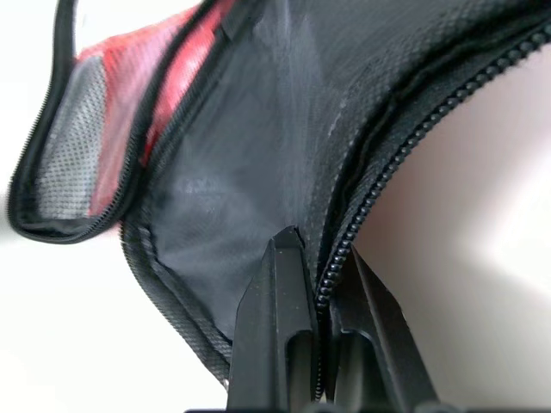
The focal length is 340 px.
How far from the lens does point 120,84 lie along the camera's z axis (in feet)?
0.57

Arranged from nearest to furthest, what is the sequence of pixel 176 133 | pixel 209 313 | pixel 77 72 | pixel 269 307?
1. pixel 269 307
2. pixel 209 313
3. pixel 176 133
4. pixel 77 72

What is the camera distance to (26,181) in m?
0.19

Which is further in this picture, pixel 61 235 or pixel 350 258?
pixel 61 235

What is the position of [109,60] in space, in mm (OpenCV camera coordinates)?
(-89, -80, 182)

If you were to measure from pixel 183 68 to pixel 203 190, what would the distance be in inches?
2.32

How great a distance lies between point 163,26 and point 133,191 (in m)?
0.09

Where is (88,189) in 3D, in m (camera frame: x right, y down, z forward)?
(-0.090, -0.008, 0.164)

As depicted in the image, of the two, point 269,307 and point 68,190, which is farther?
point 68,190

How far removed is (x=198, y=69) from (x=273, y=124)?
0.05m

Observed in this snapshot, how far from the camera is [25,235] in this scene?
7.31 inches

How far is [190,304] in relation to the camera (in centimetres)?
11.0

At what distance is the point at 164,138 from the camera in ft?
0.48

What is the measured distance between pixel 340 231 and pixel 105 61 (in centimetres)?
18.1

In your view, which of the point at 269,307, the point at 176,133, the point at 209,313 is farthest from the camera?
the point at 176,133

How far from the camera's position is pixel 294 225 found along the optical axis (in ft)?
0.29

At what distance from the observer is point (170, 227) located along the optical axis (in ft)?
0.44

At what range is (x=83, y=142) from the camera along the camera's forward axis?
177mm

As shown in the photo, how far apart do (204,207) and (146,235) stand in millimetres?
31

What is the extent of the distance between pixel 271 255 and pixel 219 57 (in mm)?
109

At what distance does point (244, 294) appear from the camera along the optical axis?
67mm

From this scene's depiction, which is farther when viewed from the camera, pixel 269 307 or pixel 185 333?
pixel 185 333

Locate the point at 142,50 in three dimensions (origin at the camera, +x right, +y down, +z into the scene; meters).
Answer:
(-0.066, -0.079, 0.169)
